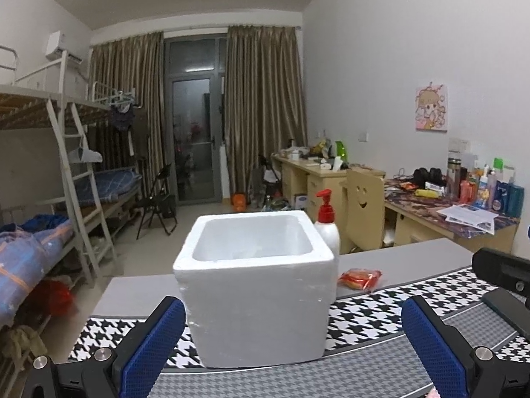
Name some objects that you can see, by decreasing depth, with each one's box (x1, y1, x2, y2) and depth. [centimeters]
1. brown curtain: [224, 26, 307, 194]; 355.8 cm
2. black folding chair: [259, 155, 284, 198]; 324.6 cm
3. black folding chair: [136, 164, 178, 239]; 284.7 cm
4. brown curtain: [89, 32, 164, 188]; 277.3 cm
5. cartoon picture: [415, 82, 447, 131]; 141.2 cm
6. wooden chair: [346, 169, 395, 251]; 132.9 cm
7. red snack package: [338, 268, 382, 291]; 48.0 cm
8. white styrofoam box: [173, 211, 337, 368]; 26.8 cm

